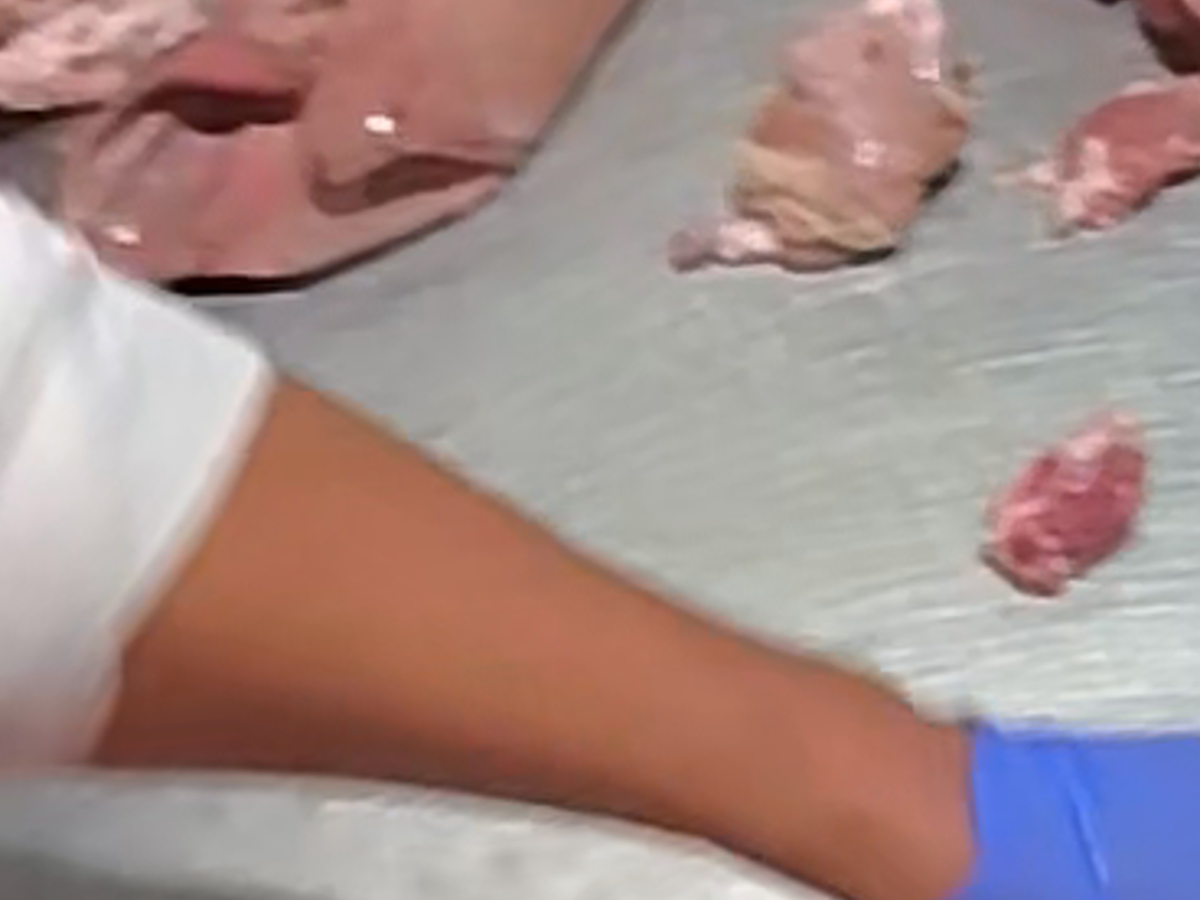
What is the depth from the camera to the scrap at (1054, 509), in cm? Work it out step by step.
Opposite edges: (987, 568), (1147, 448)
Real size parallel to the image plane ≈ 6.3 cm
Size in pixels = √((1147 − 987)² + (568 − 448)²) = 200 px
Focal length ≈ 2160 px
Depth = focal length × real size / size in pixels = 2160 × 6.3 / 200 = 68.0 cm
